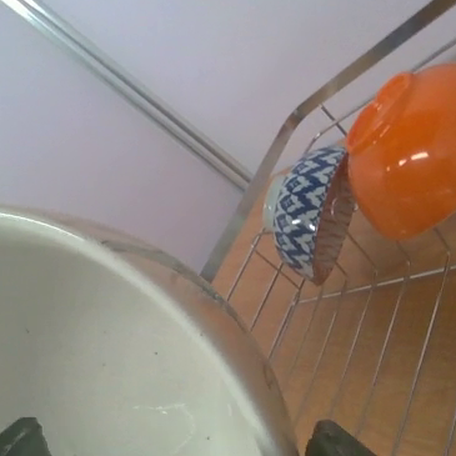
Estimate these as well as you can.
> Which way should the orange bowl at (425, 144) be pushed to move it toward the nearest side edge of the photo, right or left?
right
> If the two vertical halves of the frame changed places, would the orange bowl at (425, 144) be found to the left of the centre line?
yes
